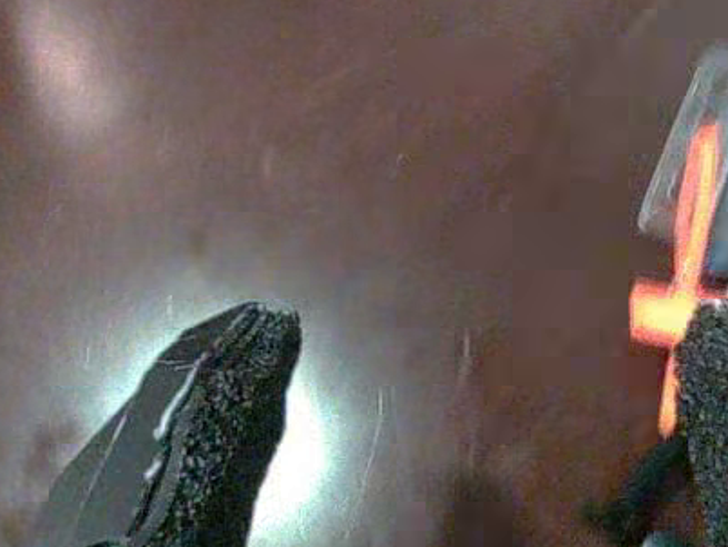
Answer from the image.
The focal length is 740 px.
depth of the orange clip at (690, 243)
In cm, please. 15.9 cm
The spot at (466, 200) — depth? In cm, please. 18.1 cm
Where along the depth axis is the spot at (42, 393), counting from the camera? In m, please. 0.182 m
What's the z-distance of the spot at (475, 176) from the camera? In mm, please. 183 mm
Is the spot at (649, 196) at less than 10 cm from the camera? Nope
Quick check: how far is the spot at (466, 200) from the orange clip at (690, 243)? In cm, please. 5.3 cm
